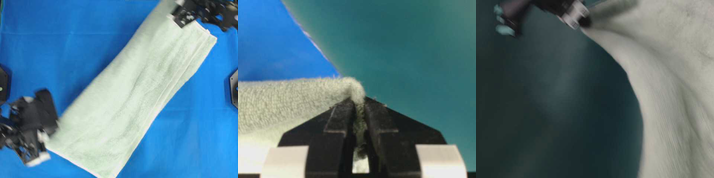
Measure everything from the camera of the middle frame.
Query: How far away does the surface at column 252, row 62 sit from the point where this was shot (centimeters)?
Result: 33.3
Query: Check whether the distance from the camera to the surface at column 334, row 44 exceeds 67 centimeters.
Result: no
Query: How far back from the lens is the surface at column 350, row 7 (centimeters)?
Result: 28.1
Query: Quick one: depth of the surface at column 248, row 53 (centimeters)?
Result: 33.4
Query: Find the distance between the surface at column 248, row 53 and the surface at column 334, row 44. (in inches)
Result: 4.7
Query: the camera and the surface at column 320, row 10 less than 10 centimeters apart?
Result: no
